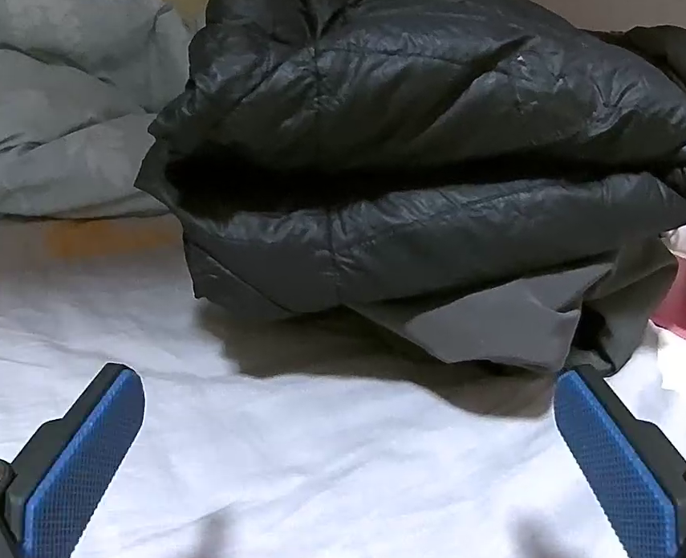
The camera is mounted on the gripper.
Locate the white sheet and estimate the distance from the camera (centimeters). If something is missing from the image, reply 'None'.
column 351, row 486, 18.5 centimeters
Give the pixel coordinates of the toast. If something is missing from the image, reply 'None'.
None
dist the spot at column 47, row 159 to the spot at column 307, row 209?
36.9 centimeters
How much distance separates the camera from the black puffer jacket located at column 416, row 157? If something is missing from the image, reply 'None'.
19.7 centimeters
